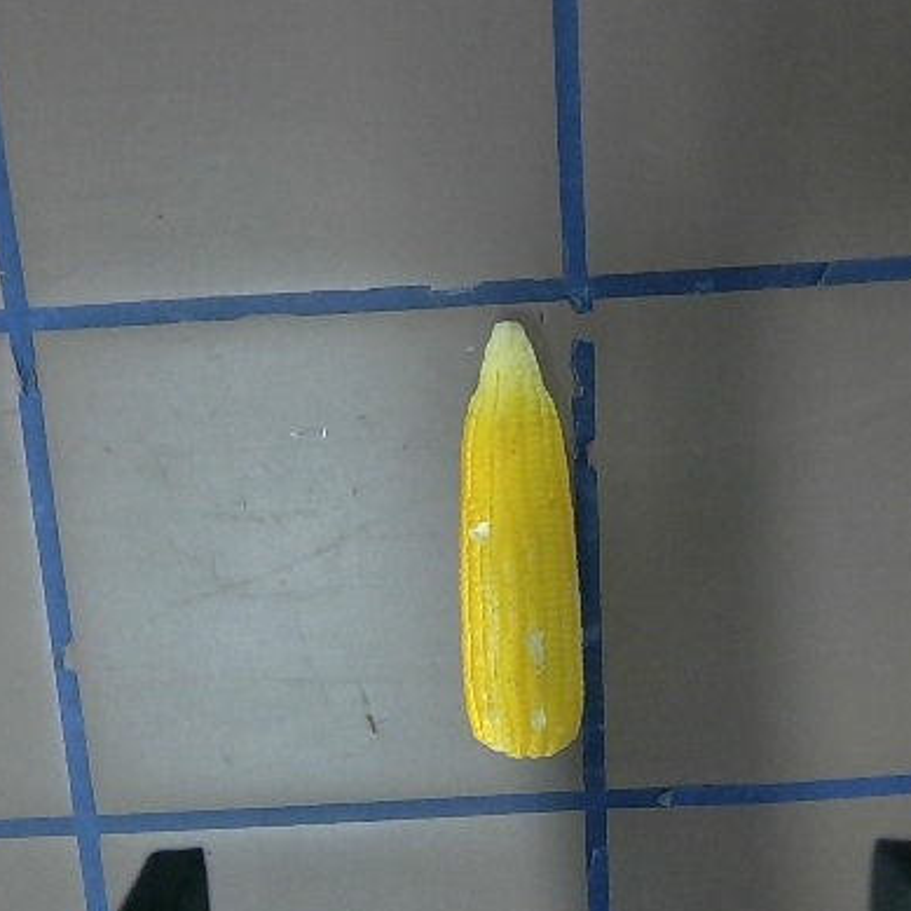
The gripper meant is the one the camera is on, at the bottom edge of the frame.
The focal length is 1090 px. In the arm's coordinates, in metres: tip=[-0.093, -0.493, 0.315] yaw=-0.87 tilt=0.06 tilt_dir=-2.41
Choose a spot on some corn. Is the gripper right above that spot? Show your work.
Corn: pixel (523, 551)
Where the gripper would land: (481, 508)
Offset right in the image ≈ 0.016 m
Offset up in the image ≈ -0.016 m
Image right, in the arm's axes = (cos(yaw), sin(yaw)) = (cos(-0.87), sin(-0.87)) = (0.645, -0.764)
Image up, in the arm's axes = (-sin(yaw), cos(yaw)) = (0.764, 0.645)
Move = offset right * image right + offset up * image up = 0.016 * (0.645, -0.764) + (-0.016) * (0.764, 0.645) = (-0.002, -0.023) m
New position = tip + move = (-0.093, -0.493) + (-0.002, -0.023) = (-0.095, -0.516) m
Length of the move = sqrt((-0.002)^2 + (-0.023)^2) = 0.023 m
Lined up (within 0.02 m)? 0.023 >= 0.02, so no
